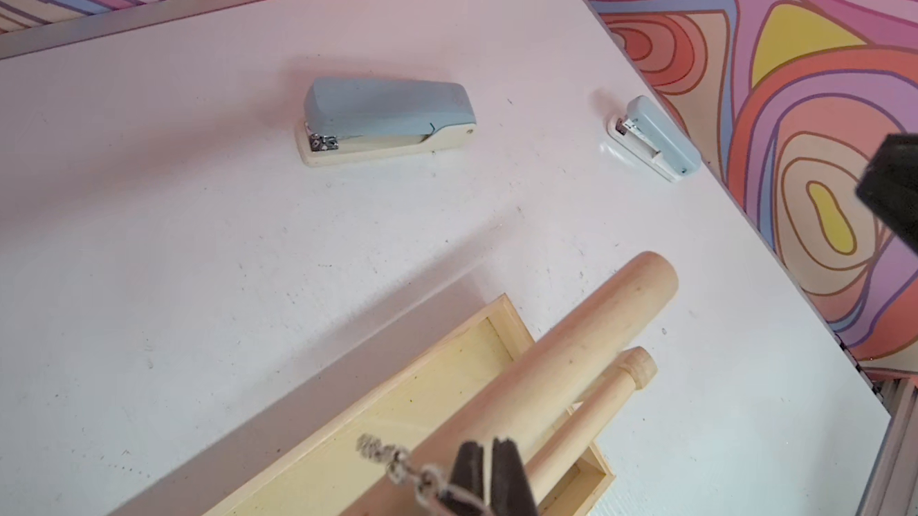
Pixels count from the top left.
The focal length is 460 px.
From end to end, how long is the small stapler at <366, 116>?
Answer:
It's 14.0 cm long.
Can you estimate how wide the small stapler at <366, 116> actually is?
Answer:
It measures about 6.5 cm.
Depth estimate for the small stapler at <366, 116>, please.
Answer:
Depth: 35.3 cm.
